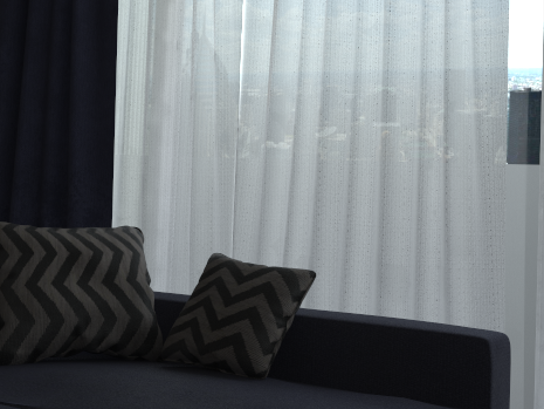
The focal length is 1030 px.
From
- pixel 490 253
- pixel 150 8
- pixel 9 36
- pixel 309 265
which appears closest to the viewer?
pixel 490 253

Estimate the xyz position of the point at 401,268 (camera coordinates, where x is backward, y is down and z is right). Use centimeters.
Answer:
(-379, 23, 47)

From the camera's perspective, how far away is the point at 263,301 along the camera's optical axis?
318 centimetres

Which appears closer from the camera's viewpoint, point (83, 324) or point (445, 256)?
point (83, 324)

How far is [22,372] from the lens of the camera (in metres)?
3.02

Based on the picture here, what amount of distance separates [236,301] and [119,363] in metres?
0.43

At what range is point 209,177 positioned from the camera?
13.9ft

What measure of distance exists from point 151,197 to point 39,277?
1116 mm

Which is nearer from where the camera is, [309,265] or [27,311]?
[27,311]

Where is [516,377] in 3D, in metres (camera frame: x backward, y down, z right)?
(-3.66, 0.60, 0.85)

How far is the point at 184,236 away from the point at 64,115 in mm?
821

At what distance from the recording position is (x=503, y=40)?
3564 mm

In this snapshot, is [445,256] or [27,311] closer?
[27,311]

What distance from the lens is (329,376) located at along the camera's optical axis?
3.18 meters

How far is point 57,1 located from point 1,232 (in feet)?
5.12

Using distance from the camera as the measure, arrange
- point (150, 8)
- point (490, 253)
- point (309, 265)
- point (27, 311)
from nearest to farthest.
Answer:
point (27, 311) < point (490, 253) < point (309, 265) < point (150, 8)

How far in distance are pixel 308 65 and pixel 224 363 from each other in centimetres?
136

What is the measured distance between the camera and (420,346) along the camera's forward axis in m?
3.03

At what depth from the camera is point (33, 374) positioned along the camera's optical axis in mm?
2989

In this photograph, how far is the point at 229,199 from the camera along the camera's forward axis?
416 centimetres

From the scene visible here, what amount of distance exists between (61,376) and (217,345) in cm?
48

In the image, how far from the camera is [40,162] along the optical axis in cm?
462

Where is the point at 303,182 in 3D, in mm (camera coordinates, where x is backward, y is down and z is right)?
(-4005, -88, 122)
